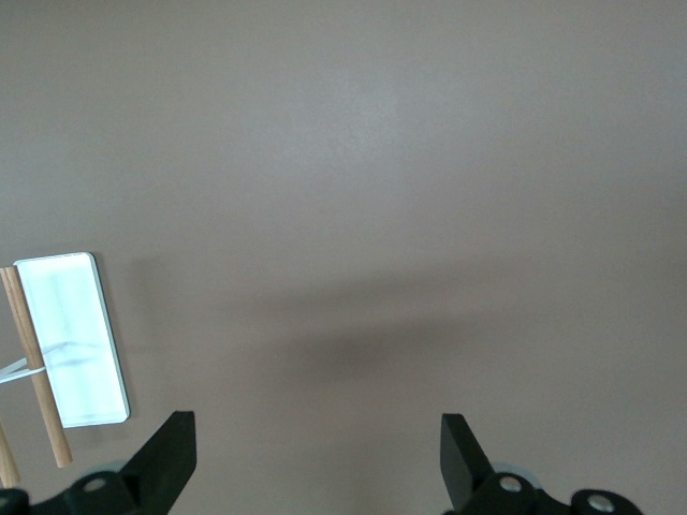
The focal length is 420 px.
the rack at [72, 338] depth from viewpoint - 55.9 centimeters.
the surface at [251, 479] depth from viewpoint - 58.8 centimeters.
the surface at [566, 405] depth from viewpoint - 54.5 centimeters.
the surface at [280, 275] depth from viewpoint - 53.4 centimeters.
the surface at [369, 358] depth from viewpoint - 54.8 centimeters.
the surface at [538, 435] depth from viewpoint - 55.5 centimeters.
